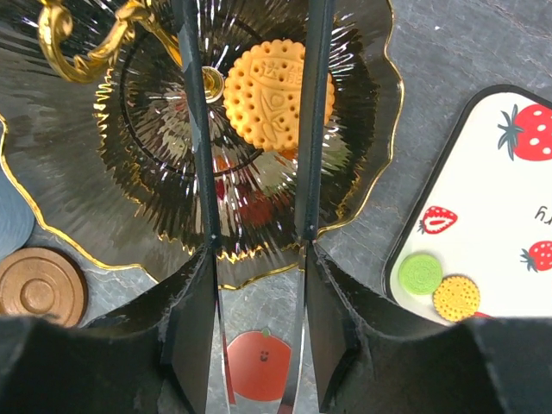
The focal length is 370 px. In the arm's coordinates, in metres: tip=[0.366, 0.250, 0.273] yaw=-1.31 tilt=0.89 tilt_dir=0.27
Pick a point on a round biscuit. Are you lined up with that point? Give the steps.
Round biscuit: at (268, 91)
Going straight down, the gripper lands at: (263, 246)
Offset right in the image ≈ 0.002 m
Offset up in the image ≈ 0.067 m
Image right, in the arm's axes = (cos(yaw), sin(yaw)) = (cos(-1.31), sin(-1.31)) = (0.258, -0.966)
Image up, in the arm's axes = (-sin(yaw), cos(yaw)) = (0.966, 0.258)
Move = offset right * image right + offset up * image up = 0.002 * (0.258, -0.966) + 0.067 * (0.966, 0.258) = (0.065, 0.015) m
Goal = tip + move = (0.366, 0.250) + (0.065, 0.015) = (0.431, 0.265) m
Length of the move = sqrt(0.065^2 + 0.015^2) = 0.067 m
Lined up (within 0.02 m)? 0.067 >= 0.02, so no
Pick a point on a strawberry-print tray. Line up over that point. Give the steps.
Strawberry-print tray: at (506, 190)
Going straight down, the gripper lands at: (263, 246)
Offset right in the image ≈ 0.254 m
Offset up in the image ≈ 0.036 m
Image right, in the arm's axes = (cos(yaw), sin(yaw)) = (cos(-1.31), sin(-1.31)) = (0.258, -0.966)
Image up, in the arm's axes = (-sin(yaw), cos(yaw)) = (0.966, 0.258)
Move = offset right * image right + offset up * image up = 0.254 * (0.258, -0.966) + 0.036 * (0.966, 0.258) = (0.100, -0.236) m
Goal = tip + move = (0.366, 0.250) + (0.100, -0.236) = (0.466, 0.014) m
Length of the move = sqrt(0.100^2 + (-0.236)^2) = 0.256 m
Lined up already (within 0.02 m)? 0.256 >= 0.02, so no
